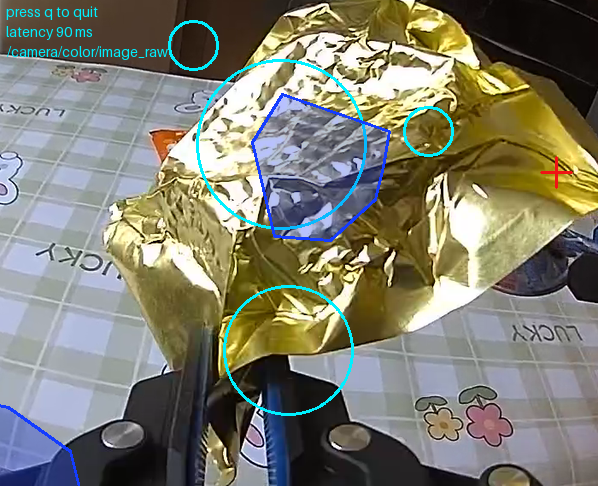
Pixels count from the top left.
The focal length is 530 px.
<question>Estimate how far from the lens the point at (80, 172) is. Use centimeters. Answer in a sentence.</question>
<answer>It's about 48.7 centimetres away.</answer>
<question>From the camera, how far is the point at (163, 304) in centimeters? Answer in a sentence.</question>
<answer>I'd estimate 12.5 centimetres.</answer>
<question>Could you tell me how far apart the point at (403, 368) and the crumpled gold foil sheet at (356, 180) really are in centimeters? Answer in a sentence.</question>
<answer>It's about 31.8 centimetres.</answer>
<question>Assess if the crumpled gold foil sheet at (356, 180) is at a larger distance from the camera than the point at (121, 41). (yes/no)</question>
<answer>no</answer>
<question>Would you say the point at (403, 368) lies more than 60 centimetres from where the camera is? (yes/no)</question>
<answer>no</answer>
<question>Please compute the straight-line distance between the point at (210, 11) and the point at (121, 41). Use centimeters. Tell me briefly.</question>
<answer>roughly 25.8 centimetres</answer>
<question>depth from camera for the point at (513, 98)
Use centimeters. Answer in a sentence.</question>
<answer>The depth is 9.9 centimetres.</answer>
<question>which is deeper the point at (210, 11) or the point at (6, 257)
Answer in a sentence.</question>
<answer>The point at (210, 11) is the more distant one.</answer>
